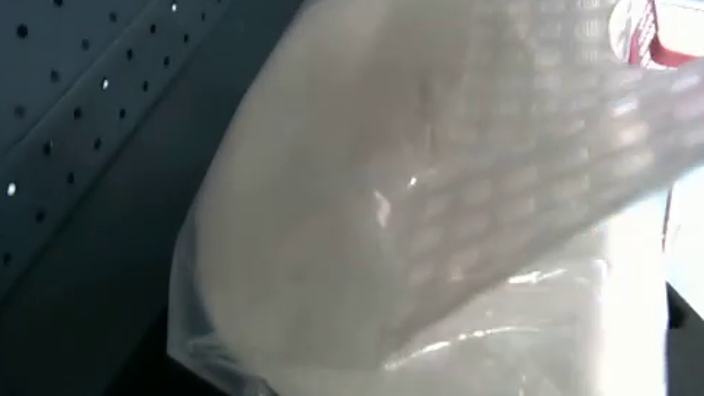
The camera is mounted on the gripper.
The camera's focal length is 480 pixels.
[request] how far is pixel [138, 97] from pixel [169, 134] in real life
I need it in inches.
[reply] around 1.1 inches
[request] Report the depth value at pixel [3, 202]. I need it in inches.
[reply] around 8.9 inches
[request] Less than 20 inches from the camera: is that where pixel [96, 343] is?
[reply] yes
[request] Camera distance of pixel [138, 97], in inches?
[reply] around 11.4 inches
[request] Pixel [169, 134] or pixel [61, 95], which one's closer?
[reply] pixel [61, 95]
